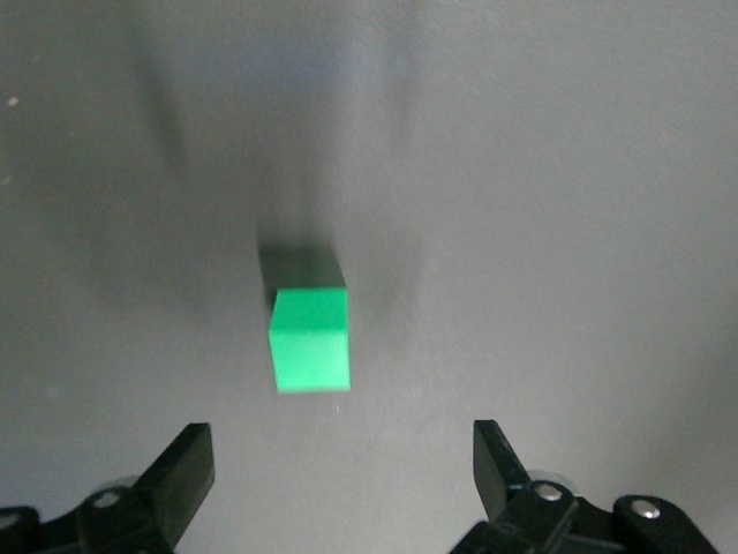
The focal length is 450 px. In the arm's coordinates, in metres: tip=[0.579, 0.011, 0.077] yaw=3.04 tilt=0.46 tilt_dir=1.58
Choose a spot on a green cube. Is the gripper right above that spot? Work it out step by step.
Green cube: pixel (308, 329)
Where the gripper would land: (343, 364)
Offset right in the image ~ -0.015 m
Offset up in the image ~ 0.019 m
Image right, in the arm's axes = (cos(yaw), sin(yaw)) = (cos(3.04), sin(3.04)) = (-0.995, 0.101)
Image up, in the arm's axes = (-sin(yaw), cos(yaw)) = (-0.101, -0.995)
Move = offset right * image right + offset up * image up = -0.015 * (-0.995, 0.101) + 0.019 * (-0.101, -0.995) = (0.013, -0.020) m
Goal = tip + move = (0.579, 0.011) + (0.013, -0.020) = (0.592, -0.009) m
Length of the move = sqrt(0.013**2 + (-0.020)**2) = 0.024 m
Lined up (within 0.02 m)? 0.024 >= 0.02, so no
